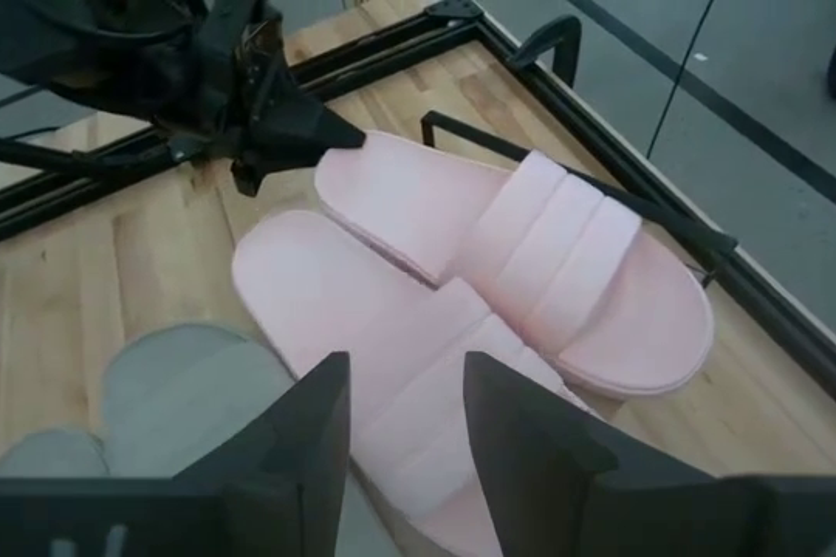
### Picture this frame reflected across its horizontal center line. On which side of the grey slide located at [195, 379], left or right, does the pink slide located at [519, 231] land?
Right.

### Suppose wrapping paper unrolled sideways across the frame reached the grey slide located at [195, 379] first and the pink slide located at [519, 231] second. Which edge, right or left, did it start at?
Left.

### To drag a selection box from the center of the grey slide located at [195, 379] to the center of the pink slide located at [519, 231] in top-origin pixel coordinates, would the y displacement be positive or negative?
Negative.

### Moving your eyes downward from the top of the picture, which do you hit first: the grey slide located at [195, 379] or the pink slide located at [519, 231]?
The pink slide.

